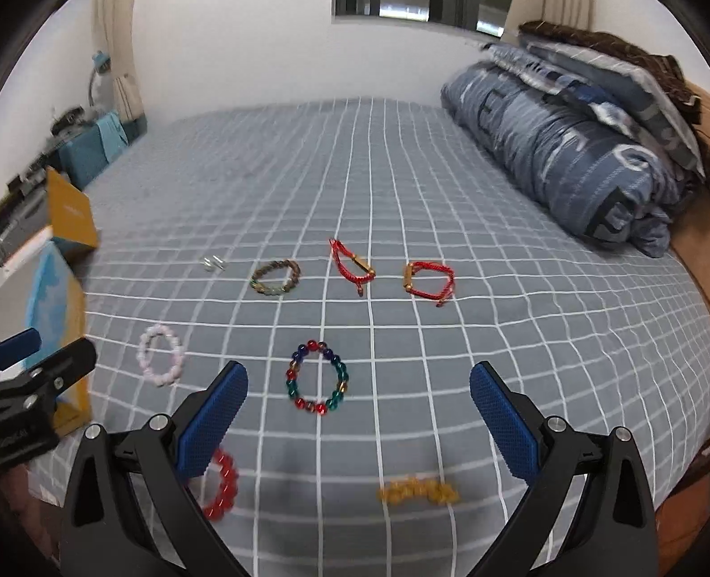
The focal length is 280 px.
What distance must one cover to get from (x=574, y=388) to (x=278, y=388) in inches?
11.99

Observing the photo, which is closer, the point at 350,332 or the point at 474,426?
the point at 474,426

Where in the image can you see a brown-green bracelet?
[275, 278]

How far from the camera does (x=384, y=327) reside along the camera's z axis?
0.278 meters

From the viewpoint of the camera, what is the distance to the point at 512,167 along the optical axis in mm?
567

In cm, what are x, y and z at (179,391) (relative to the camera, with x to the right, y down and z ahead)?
(-17.2, 10.0, 21.7)

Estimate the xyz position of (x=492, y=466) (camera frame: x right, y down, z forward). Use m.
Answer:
(0.115, 0.150, 0.176)

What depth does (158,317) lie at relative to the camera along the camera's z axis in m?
0.275

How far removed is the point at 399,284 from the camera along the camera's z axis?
322mm

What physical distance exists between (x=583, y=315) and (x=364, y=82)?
109.0cm

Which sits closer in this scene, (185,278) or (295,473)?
(295,473)

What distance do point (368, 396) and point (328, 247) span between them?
21.5 centimetres

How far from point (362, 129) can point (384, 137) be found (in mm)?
88

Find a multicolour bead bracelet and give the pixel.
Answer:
[317, 378]

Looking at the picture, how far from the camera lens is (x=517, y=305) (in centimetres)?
29.3

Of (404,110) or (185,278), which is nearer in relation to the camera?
(185,278)

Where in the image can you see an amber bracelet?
(417, 491)

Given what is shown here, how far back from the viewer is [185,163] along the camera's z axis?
0.669m

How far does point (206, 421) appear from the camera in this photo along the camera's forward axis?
0.231 ft

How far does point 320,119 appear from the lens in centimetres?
83.0
